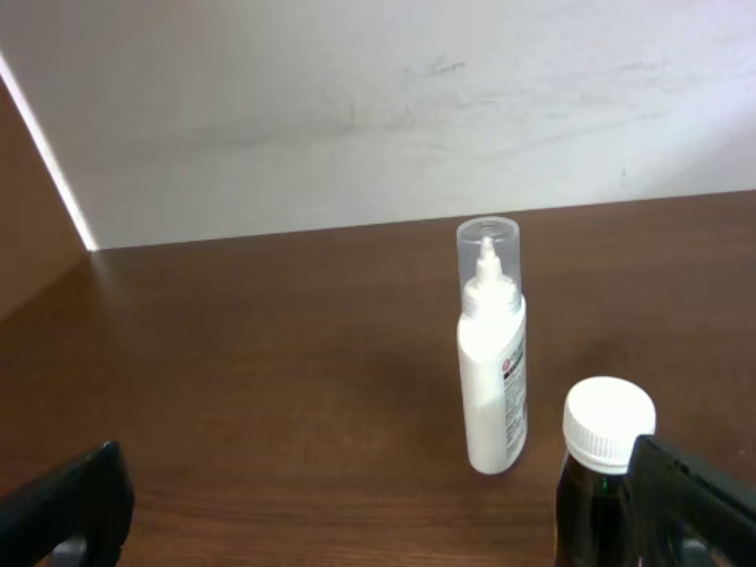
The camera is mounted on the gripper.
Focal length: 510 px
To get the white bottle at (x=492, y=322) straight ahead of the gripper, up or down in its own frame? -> down
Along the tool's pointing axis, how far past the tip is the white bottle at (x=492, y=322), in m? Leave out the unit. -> 0.142
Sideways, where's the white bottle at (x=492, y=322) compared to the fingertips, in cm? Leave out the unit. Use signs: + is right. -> +5.3
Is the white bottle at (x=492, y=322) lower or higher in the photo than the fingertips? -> higher
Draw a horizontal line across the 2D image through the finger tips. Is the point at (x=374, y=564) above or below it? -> below
